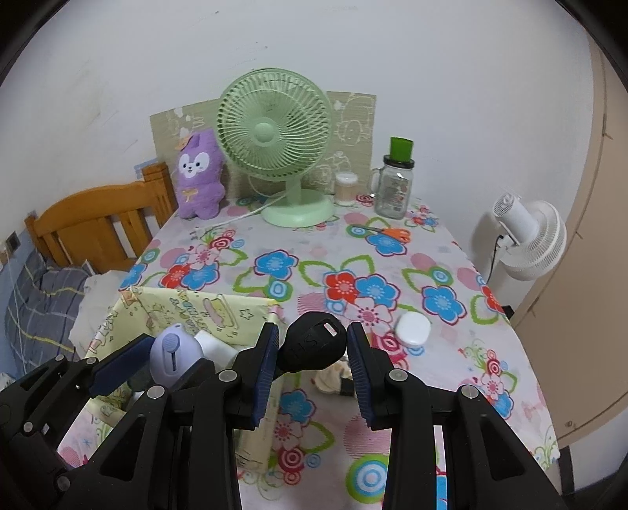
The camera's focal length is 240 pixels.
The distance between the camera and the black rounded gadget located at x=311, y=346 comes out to 11.5cm.
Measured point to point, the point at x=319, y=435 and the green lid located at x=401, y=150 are 52.1cm apart.
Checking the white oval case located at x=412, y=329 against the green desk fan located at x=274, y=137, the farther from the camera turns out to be the green desk fan.
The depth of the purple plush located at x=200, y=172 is 49.4cm.
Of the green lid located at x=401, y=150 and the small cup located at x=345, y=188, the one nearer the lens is the green lid.
